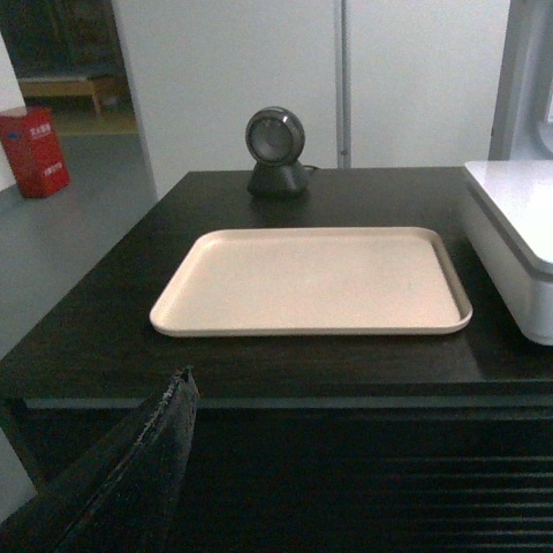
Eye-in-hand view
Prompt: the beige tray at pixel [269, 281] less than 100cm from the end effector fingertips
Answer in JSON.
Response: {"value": true}

